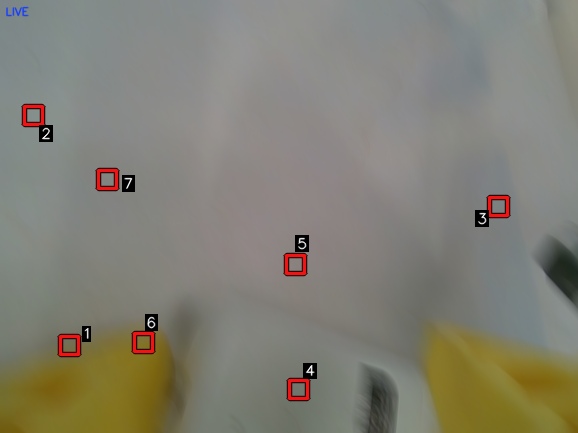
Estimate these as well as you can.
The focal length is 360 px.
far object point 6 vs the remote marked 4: the remote marked 4
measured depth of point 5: 140 millimetres
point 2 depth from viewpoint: 93 millimetres
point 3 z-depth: 289 millimetres
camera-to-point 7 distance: 102 millimetres
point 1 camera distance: 88 millimetres
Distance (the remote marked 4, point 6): 48 millimetres
